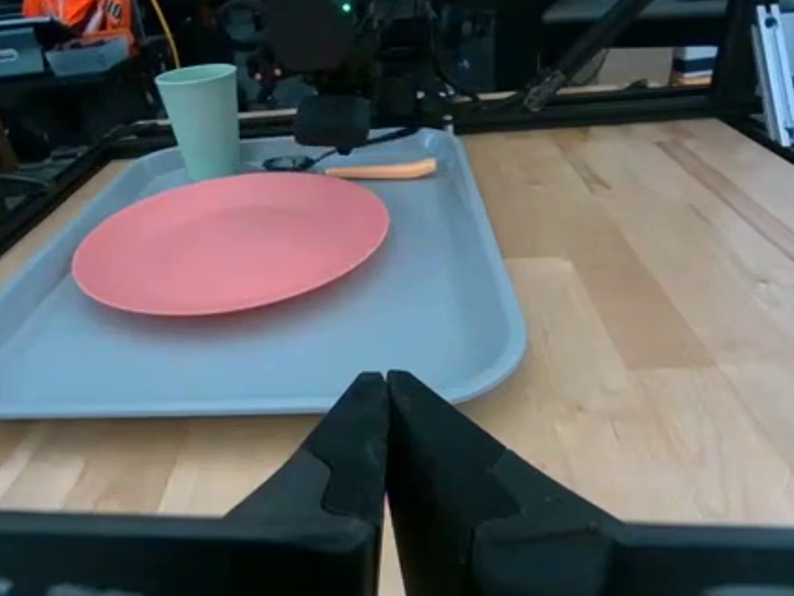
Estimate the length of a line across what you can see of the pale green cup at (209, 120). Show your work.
Actual size ≈ 6.4 cm
Edge pixels: (173, 125), (236, 118)
Apparent size = √((236 − 173)² + (125 − 118)²) = 63 px
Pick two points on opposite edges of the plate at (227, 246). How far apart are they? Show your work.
Actual size ≈ 23.9 cm
Edge pixels: (71, 271), (387, 218)
Apparent size = √((387 − 71)² + (271 − 218)²) = 320 px
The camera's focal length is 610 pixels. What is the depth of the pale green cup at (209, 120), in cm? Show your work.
Distance from the camera = focal length × actual size / apparent size = 610 × 6.4 / 63 = 62.0 cm
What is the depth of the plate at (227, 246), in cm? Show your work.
Distance from the camera = focal length × actual size / apparent size = 610 × 23.9 / 320 = 45.6 cm
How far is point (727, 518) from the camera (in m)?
0.247
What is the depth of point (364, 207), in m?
0.498
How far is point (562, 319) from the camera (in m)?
0.375
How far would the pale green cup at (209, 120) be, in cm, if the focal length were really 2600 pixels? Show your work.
Distance from the camera = focal length × actual size / apparent size = 2600 × 6.4 / 63 = 264.1 cm
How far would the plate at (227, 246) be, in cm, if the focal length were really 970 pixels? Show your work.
Distance from the camera = focal length × actual size / apparent size = 970 × 23.9 / 320 = 72.4 cm
